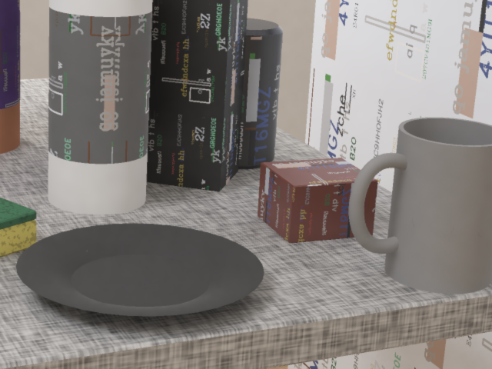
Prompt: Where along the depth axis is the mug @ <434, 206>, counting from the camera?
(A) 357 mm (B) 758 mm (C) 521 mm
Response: B

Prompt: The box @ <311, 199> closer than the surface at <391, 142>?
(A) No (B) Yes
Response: B

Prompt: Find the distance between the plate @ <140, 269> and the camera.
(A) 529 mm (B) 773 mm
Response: B

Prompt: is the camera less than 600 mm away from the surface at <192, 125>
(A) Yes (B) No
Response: B

